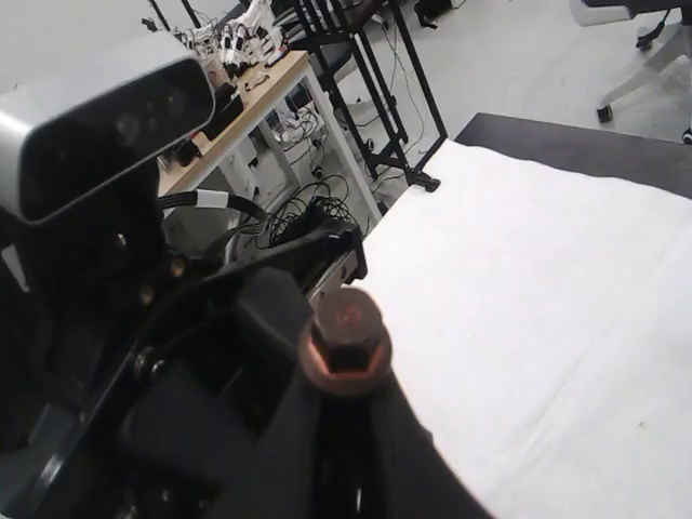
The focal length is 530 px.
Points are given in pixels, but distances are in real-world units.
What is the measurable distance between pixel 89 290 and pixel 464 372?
0.396 metres

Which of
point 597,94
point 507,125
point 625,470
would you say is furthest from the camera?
point 597,94

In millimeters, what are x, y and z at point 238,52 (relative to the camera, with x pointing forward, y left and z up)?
(1893, 375, 638)

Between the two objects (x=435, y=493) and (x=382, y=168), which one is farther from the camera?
(x=382, y=168)

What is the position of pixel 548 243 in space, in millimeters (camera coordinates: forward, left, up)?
(567, -209, -7)

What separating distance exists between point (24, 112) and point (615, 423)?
1.373 ft

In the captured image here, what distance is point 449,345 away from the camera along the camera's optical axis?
540 mm

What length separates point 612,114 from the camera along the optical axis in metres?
1.859

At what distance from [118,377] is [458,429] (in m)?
0.370

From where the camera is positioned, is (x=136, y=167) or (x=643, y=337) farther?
(x=643, y=337)

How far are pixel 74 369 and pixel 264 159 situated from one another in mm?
2518

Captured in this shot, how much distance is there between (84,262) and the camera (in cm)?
17.4

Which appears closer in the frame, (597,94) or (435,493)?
(435,493)

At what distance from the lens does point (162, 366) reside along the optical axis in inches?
6.41

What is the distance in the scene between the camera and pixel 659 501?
352 millimetres

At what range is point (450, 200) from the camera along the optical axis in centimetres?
71.6

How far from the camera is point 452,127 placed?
2368 mm

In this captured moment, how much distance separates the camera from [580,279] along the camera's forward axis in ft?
1.686

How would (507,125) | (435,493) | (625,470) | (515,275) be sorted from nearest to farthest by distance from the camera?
1. (435,493)
2. (625,470)
3. (515,275)
4. (507,125)

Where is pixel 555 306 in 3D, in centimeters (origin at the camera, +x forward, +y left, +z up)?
(50.7, -19.2, -6.4)

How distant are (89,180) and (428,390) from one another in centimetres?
42.0

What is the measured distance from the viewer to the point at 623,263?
0.501 m

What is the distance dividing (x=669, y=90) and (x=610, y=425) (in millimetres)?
1750
